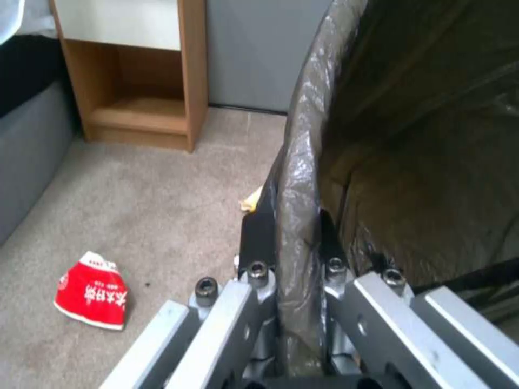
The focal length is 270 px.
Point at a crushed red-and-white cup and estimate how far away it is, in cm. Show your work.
Position in the image: (93, 297)
Endpoints: (61, 277), (126, 301)
Size in the image = √((126 − 61)² + (301 − 277)²) = 69 px
Real size ≈ 15.2 cm
Distance = focal length × real size / size in the image = 270 × 15.2 / 69 = 59.5 cm
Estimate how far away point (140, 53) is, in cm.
113.7
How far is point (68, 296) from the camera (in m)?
0.558
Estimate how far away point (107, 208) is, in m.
0.778
